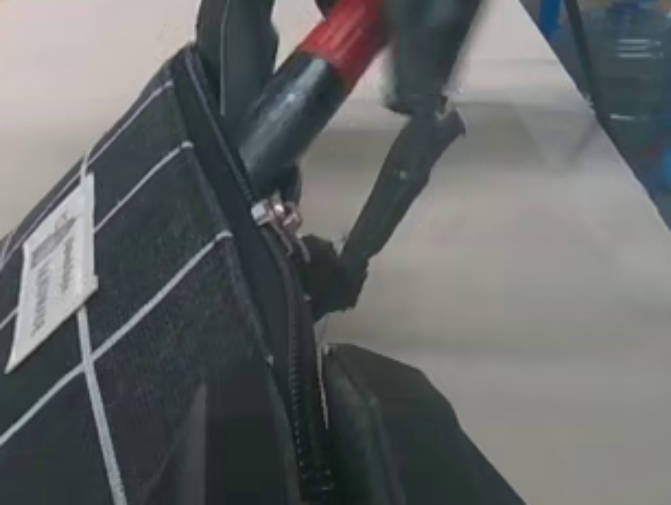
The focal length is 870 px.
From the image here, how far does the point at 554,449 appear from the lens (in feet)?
0.71

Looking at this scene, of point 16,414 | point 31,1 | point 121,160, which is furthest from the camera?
point 31,1

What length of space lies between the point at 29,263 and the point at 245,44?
8.3cm

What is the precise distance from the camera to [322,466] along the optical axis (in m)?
0.08

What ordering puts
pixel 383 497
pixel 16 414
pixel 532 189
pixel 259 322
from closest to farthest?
pixel 383 497, pixel 259 322, pixel 16 414, pixel 532 189

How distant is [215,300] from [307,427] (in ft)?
0.15

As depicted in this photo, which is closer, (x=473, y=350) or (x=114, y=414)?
(x=114, y=414)

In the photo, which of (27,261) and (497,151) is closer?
(27,261)

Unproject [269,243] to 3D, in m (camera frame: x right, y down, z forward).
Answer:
(-0.011, -0.001, 0.139)

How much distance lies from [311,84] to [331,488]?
0.541 feet

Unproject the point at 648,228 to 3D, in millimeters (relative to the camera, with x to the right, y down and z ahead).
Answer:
(106, -8, 311)

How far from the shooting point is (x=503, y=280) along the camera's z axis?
284 millimetres

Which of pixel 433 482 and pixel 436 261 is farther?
pixel 436 261

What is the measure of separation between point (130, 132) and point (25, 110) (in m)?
0.27

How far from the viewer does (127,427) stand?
0.13 metres

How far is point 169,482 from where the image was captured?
2.75 inches

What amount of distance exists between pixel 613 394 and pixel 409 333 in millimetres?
58

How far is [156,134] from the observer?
0.20m

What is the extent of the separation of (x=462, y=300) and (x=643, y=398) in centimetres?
6.2

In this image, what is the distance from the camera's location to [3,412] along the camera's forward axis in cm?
17.1

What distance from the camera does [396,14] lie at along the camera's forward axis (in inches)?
9.16

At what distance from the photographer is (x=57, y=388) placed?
15.8cm

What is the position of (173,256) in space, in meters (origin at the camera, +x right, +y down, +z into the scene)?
(-0.029, 0.001, 0.155)
